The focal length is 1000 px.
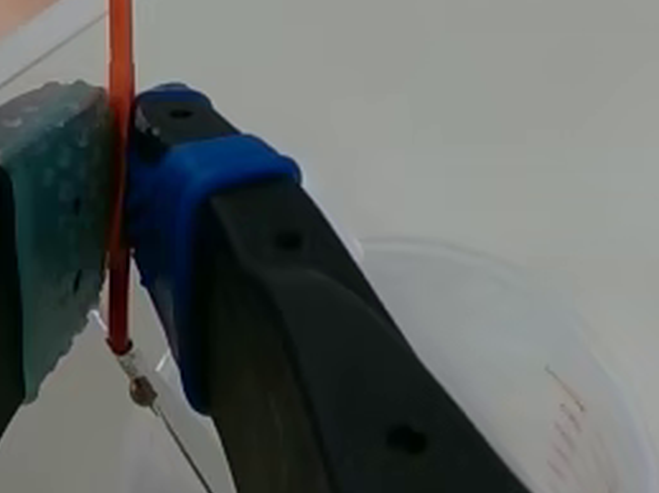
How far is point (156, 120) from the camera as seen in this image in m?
0.114

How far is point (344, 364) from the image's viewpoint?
76 millimetres

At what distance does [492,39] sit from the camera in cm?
32.6

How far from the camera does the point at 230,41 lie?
335mm

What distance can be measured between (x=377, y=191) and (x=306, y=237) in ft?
0.705

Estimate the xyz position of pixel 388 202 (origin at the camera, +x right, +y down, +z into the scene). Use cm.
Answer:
(1.7, -1.4, 30.6)

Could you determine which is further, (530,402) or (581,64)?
(581,64)

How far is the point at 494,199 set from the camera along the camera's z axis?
303mm

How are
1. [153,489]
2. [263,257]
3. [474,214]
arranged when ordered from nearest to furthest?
[263,257]
[153,489]
[474,214]

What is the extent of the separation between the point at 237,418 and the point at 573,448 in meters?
0.194

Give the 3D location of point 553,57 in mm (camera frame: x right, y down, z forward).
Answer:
(71, -61, 321)

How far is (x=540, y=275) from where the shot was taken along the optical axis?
0.959 feet

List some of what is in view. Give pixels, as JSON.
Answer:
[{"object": "orange handle", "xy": [118, 36]}]

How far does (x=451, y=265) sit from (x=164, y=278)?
0.194 meters

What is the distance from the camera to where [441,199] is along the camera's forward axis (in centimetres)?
30.5

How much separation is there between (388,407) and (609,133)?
0.254 m

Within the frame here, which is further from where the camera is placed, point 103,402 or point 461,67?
point 461,67

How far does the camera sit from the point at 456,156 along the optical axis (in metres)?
0.310
